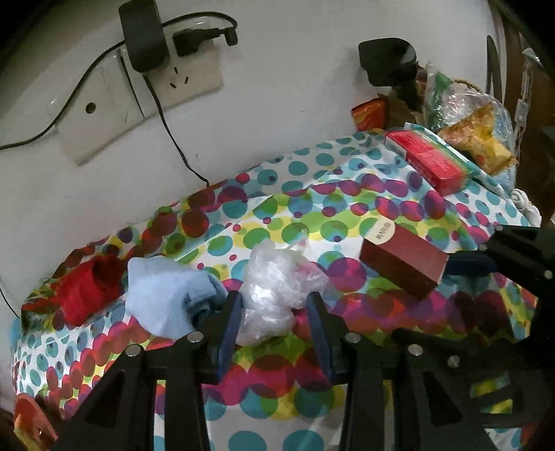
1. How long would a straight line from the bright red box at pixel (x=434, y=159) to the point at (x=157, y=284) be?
~28.8cm
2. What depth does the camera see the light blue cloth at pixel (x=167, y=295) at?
~11.2cm
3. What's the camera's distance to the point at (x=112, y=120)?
~13.1cm
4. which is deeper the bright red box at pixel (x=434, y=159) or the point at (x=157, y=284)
the bright red box at pixel (x=434, y=159)
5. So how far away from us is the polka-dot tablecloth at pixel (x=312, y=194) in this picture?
~20.2cm
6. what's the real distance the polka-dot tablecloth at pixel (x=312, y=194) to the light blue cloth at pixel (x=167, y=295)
~15.6cm
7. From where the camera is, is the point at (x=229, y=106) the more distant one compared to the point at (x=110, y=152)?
yep
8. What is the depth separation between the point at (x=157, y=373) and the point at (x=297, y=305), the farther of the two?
~5.2cm
